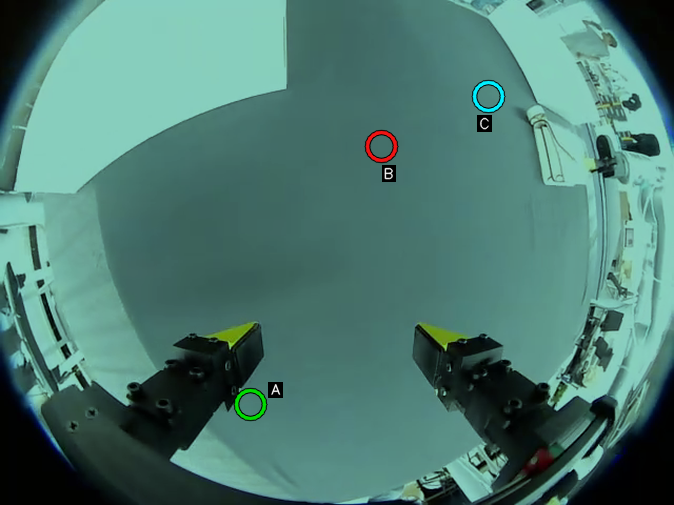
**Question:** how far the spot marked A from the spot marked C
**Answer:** 635 mm

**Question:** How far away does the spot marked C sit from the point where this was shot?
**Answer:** 254 mm

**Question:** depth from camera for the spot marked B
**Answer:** 234 mm

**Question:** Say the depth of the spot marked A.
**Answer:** 247 mm

